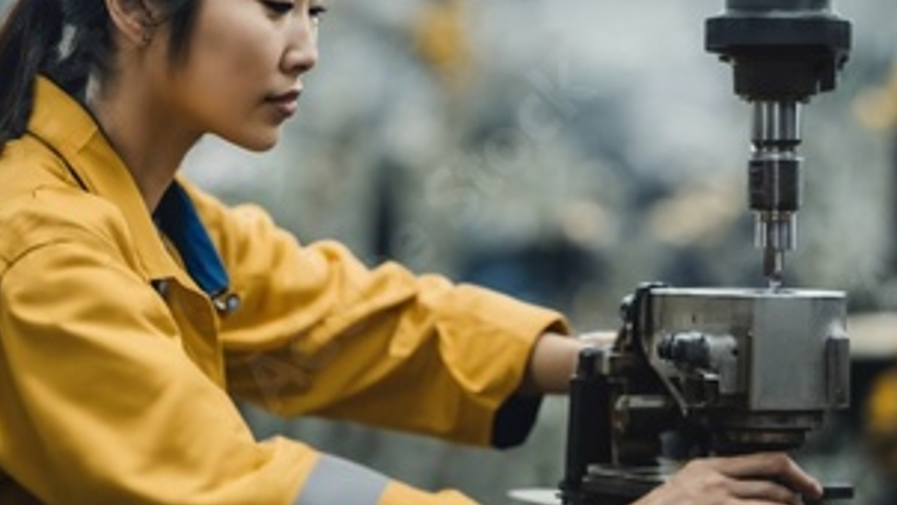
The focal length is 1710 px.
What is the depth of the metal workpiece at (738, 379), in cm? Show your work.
Opposite edges: (639, 341), (849, 341)
Actual span ≈ 19.0 cm
Span in pixels = 849 - 639 = 210 px
Distance from the camera = focal length * actual span / span in pixels = 1710 * 19.0 / 210 = 154.7 cm
